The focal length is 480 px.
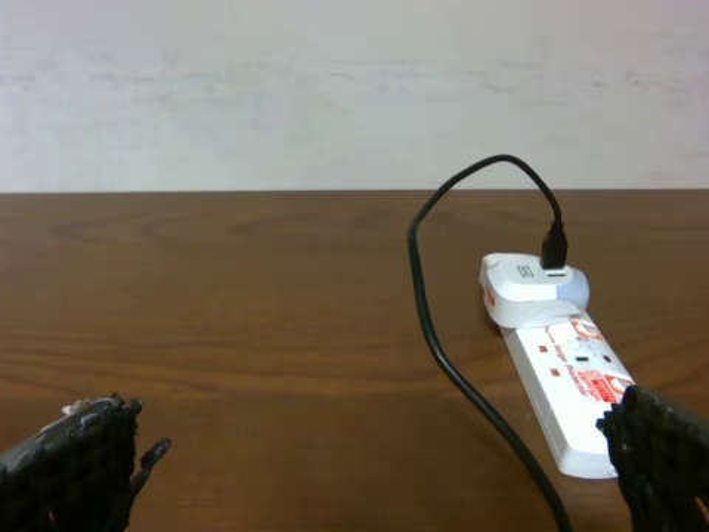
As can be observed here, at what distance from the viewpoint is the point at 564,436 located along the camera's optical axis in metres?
0.266

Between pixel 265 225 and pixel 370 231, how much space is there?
0.389ft

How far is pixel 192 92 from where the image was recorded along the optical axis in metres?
0.556

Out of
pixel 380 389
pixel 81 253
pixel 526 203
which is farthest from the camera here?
pixel 526 203

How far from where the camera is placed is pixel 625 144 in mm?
590

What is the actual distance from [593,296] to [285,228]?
0.316 metres

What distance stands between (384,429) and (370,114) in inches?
15.52

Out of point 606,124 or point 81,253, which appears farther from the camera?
point 606,124

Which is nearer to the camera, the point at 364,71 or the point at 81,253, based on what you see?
the point at 81,253

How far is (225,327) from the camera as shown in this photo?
15.21 inches

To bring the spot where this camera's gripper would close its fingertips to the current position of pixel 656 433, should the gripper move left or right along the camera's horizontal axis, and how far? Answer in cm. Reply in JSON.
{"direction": "right", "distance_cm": 5.0}

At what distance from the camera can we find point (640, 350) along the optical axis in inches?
14.07

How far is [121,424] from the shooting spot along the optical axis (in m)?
0.092

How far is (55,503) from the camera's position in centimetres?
7.3

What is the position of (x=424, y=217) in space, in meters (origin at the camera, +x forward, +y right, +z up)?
(0.546, 0.080, 0.055)

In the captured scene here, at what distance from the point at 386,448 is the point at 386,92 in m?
0.416

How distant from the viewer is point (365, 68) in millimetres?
546

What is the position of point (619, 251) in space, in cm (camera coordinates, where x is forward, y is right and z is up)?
(48.0, 26.9, 1.4)

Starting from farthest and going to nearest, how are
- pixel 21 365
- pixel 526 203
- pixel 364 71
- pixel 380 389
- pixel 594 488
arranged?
pixel 526 203 → pixel 364 71 → pixel 21 365 → pixel 380 389 → pixel 594 488

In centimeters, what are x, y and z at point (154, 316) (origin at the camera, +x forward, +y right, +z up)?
(39.9, -16.6, -4.2)

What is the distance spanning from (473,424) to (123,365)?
25.0 cm

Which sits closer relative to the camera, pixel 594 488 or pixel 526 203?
pixel 594 488

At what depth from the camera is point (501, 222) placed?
1.762ft

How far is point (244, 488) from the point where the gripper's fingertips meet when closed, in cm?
20.3

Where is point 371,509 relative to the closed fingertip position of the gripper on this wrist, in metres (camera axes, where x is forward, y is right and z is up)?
(0.160, 0.008, -0.095)

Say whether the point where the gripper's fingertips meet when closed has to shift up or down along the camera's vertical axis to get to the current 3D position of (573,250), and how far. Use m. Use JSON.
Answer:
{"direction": "up", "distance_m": 0.050}

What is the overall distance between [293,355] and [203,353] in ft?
0.223
